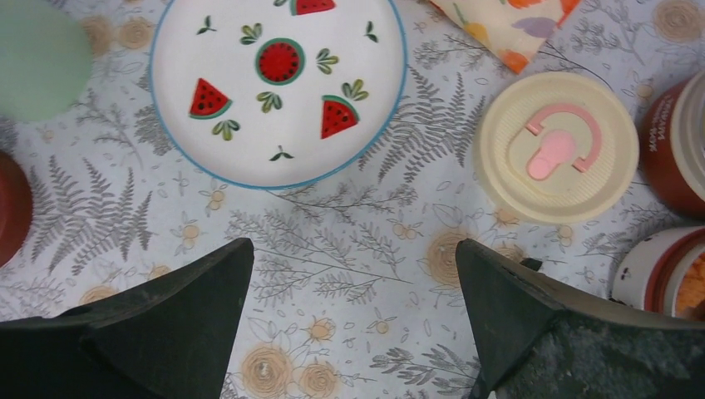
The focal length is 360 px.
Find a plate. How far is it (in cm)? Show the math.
Location: (278, 72)
Opposite edges: (153, 94), (400, 94)
Span in pixels = 400 − 153 = 247 px
Physical span ≈ 20.2 cm
Distance = focal length × physical span / span in pixels = 360 × 20.2 / 247 = 29.4 cm
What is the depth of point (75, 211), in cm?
30.1
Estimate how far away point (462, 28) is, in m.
0.284
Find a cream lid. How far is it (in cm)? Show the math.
Location: (556, 141)
Opposite edges: (473, 147), (638, 147)
Span in pixels = 638 − 473 = 165 px
Physical span ≈ 11.8 cm
Distance = focal length × physical span / span in pixels = 360 × 11.8 / 165 = 25.7 cm
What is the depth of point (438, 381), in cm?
27.2
